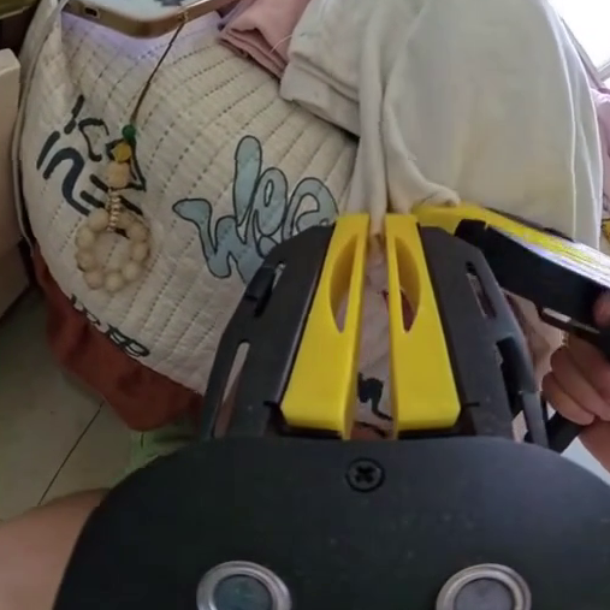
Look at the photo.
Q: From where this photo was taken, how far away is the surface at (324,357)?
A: about 7.8 cm
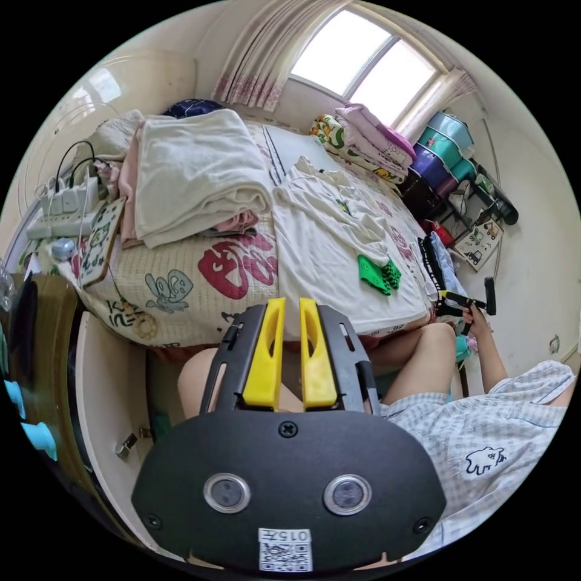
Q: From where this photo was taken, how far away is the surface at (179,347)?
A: about 35.5 cm
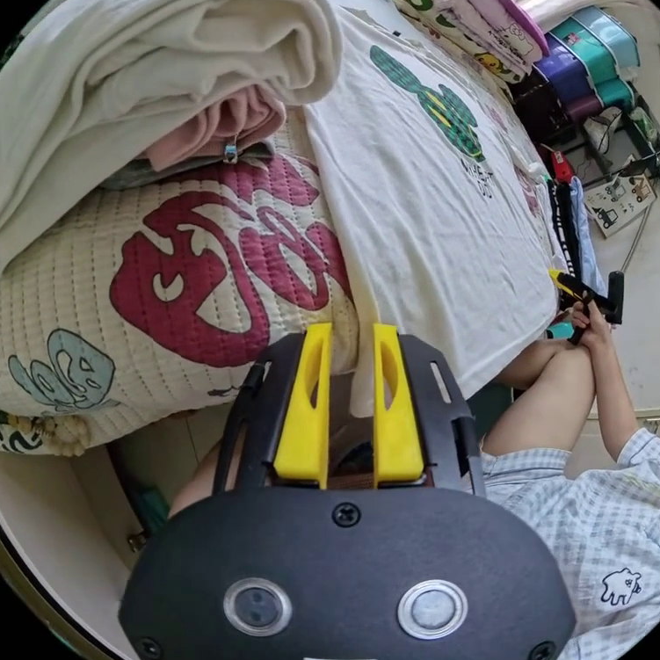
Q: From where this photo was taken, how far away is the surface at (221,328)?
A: about 14.6 cm
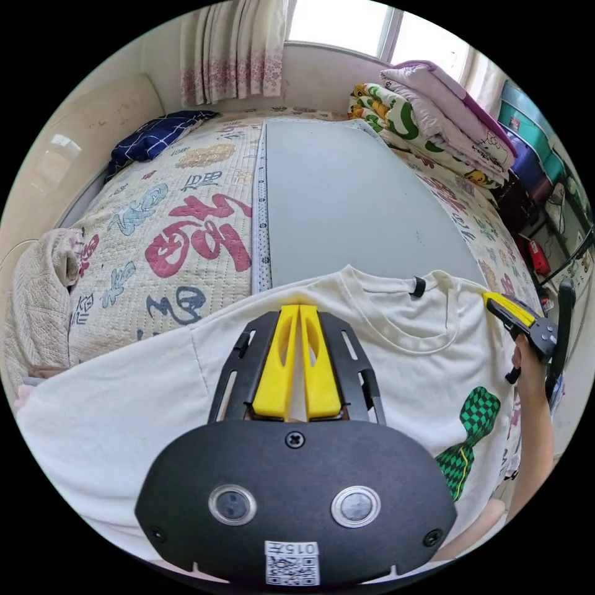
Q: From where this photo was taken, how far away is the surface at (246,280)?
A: about 23.0 cm
